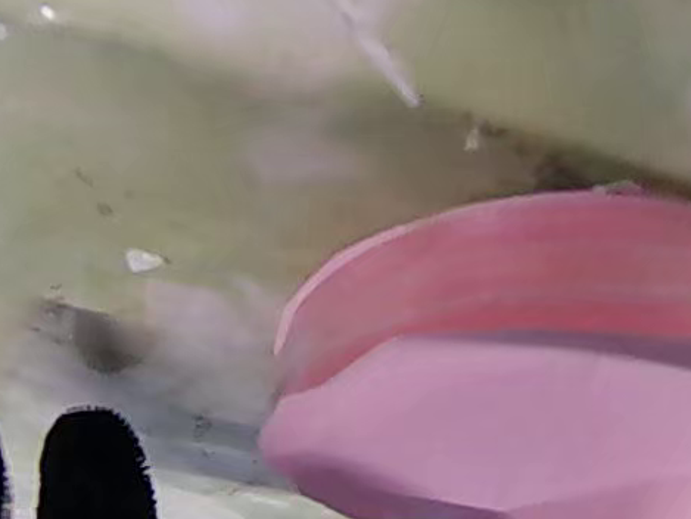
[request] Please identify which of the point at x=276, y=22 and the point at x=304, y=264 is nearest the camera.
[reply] the point at x=276, y=22
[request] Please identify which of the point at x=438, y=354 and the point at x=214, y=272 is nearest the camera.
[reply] the point at x=438, y=354
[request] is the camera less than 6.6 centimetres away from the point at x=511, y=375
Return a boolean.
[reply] false
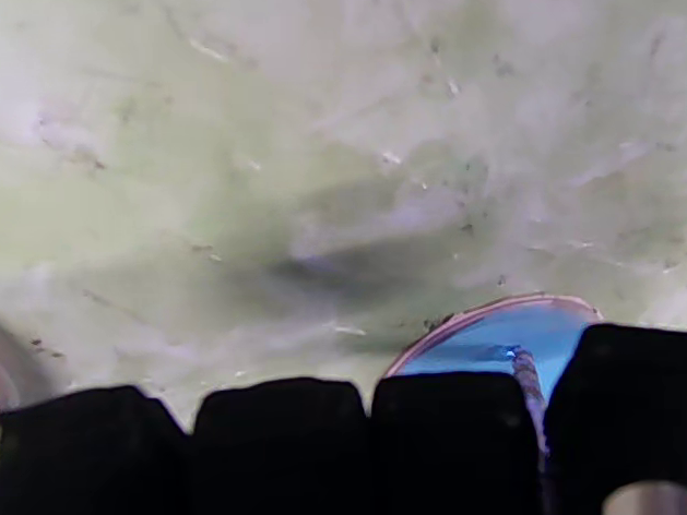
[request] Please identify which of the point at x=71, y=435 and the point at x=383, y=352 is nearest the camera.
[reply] the point at x=71, y=435
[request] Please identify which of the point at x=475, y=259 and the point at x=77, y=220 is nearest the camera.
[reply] the point at x=77, y=220
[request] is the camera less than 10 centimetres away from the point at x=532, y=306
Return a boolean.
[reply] false
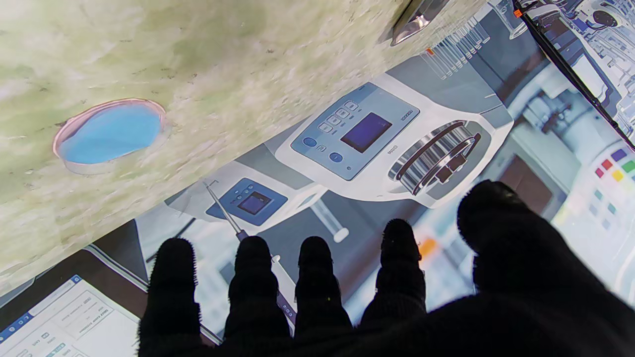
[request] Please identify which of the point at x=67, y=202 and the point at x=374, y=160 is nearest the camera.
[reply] the point at x=67, y=202
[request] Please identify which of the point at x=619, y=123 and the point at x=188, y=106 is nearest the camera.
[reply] the point at x=188, y=106
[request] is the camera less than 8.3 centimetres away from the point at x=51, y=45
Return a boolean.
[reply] false
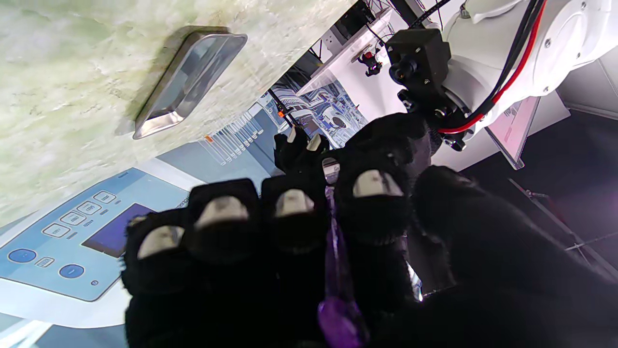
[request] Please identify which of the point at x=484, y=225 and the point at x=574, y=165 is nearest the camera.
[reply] the point at x=484, y=225
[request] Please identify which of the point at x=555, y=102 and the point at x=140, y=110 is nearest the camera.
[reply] the point at x=140, y=110
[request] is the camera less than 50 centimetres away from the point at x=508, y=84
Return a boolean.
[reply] true
